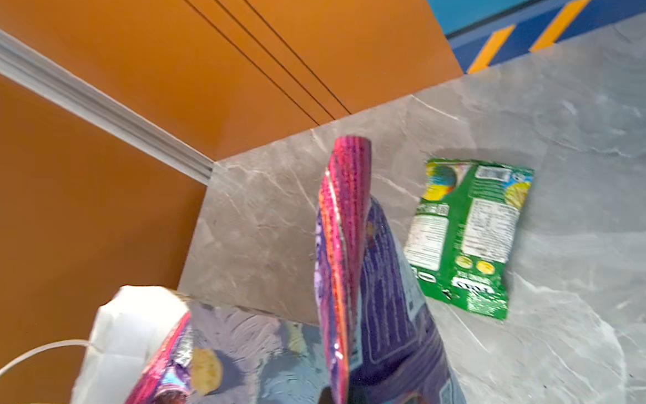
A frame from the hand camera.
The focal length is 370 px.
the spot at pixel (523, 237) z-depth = 40 cm.
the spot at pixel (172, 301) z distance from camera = 36 cm.
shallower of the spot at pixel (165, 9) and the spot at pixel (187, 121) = The spot at pixel (165, 9).
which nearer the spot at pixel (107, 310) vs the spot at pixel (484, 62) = The spot at pixel (107, 310).
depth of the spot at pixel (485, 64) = 51 cm.
